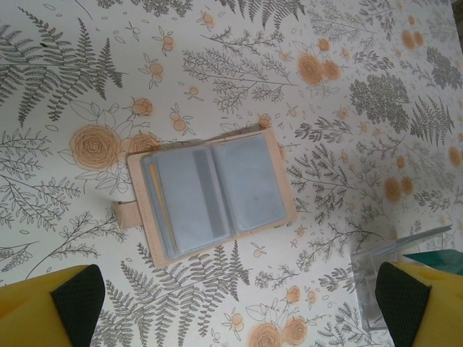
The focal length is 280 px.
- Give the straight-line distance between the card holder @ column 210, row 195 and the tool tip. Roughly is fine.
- I estimate 7 inches.
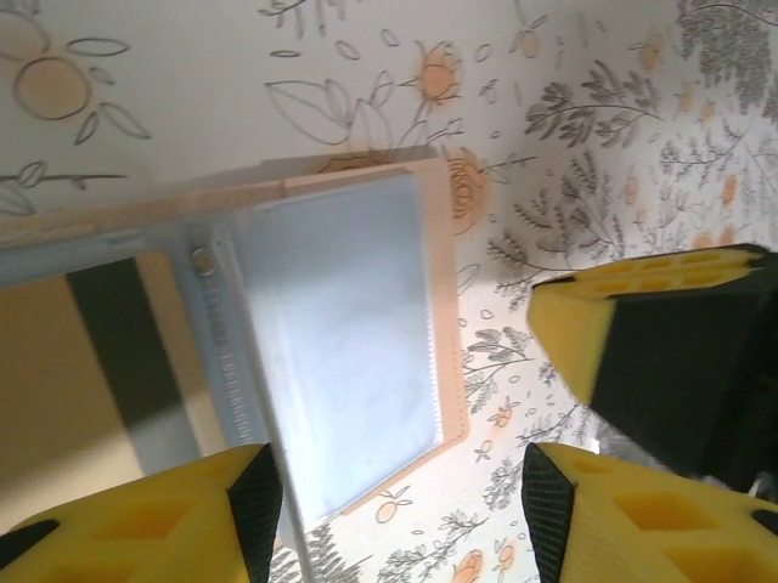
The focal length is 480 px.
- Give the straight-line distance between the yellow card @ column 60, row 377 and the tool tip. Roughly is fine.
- I estimate 3 inches.
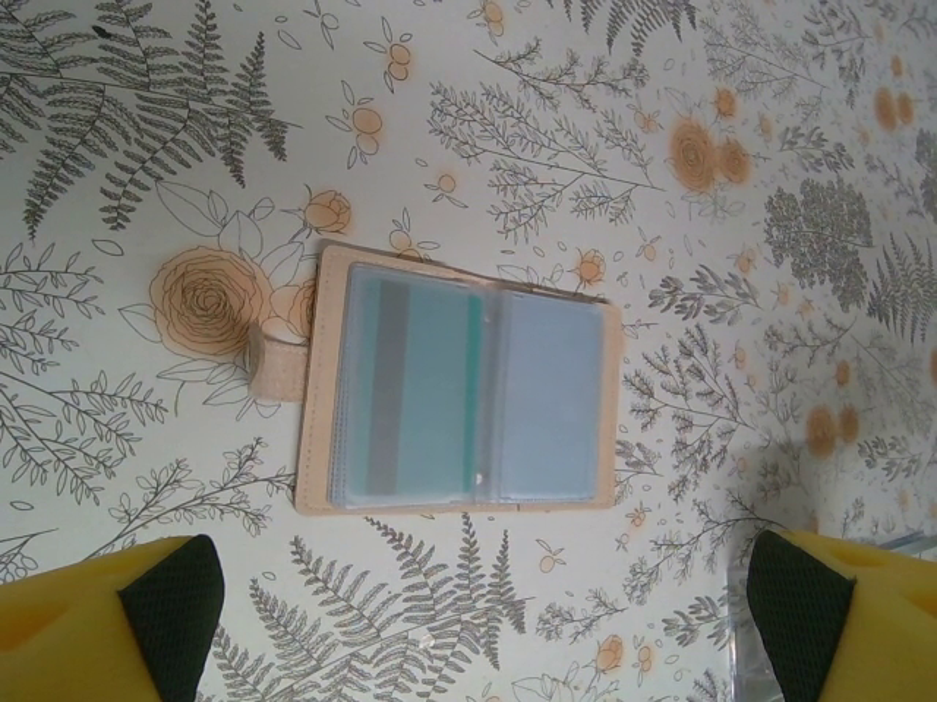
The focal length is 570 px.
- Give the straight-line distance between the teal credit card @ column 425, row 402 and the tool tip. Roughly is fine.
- I estimate 6 inches.
